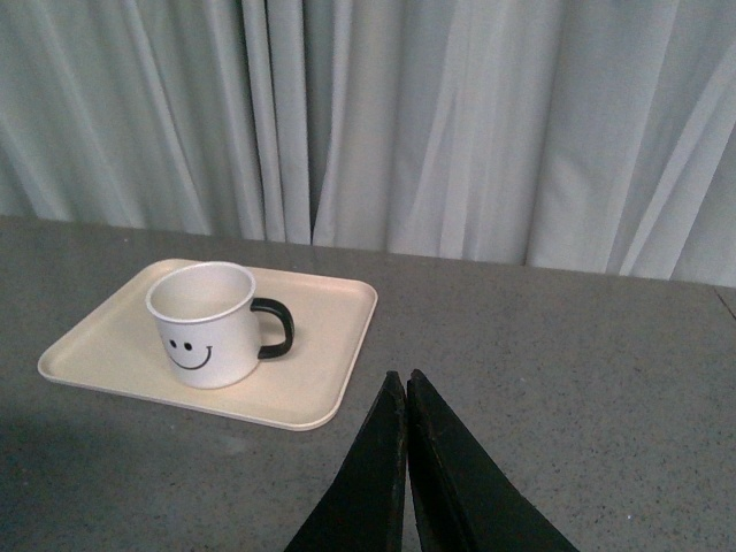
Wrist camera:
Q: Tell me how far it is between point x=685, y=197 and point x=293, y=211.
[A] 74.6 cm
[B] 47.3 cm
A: B
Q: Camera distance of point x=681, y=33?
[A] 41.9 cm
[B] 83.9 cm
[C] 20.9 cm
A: A
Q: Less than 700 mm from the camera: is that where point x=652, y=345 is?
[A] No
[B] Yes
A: B
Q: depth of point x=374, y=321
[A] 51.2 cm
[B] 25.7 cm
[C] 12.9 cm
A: A
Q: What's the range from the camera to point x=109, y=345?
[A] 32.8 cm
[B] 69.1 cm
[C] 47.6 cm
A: C
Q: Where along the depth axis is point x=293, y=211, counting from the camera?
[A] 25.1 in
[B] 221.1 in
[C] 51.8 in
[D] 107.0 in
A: A
